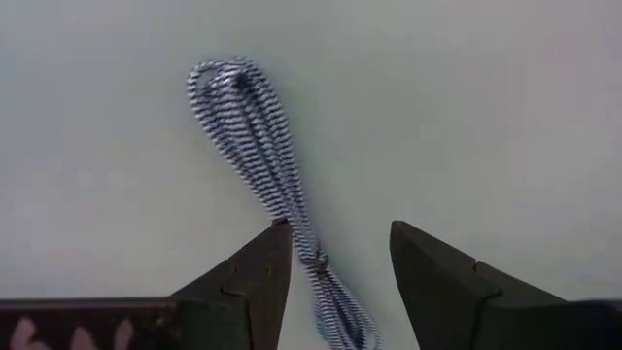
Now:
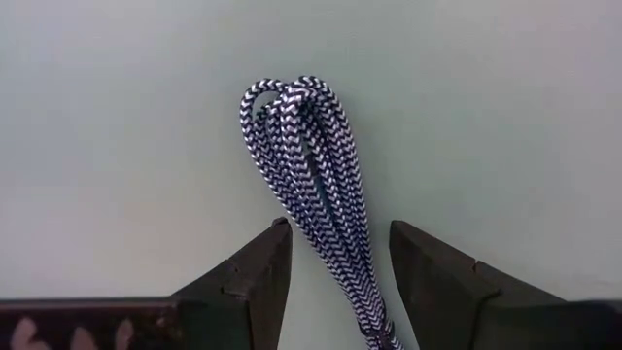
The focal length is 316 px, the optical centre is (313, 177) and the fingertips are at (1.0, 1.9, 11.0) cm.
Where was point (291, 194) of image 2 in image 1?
[238, 158]
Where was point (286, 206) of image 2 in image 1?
[239, 172]
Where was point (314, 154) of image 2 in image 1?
[251, 119]
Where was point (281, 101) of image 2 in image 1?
[220, 77]
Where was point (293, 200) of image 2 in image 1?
[240, 163]
